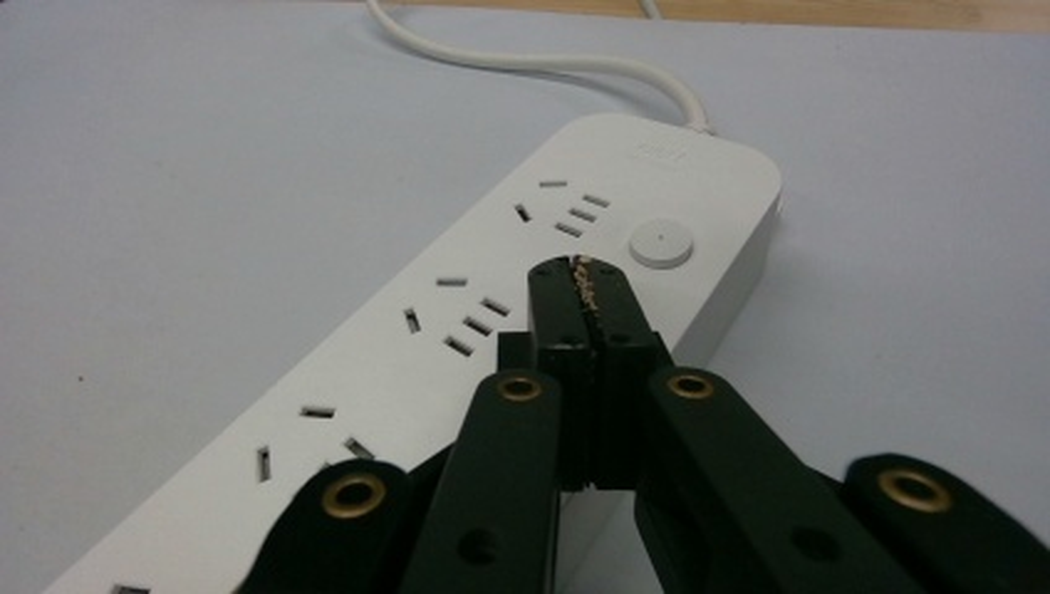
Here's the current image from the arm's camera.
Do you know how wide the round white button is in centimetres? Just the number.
1.4
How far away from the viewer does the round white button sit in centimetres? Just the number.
12.6
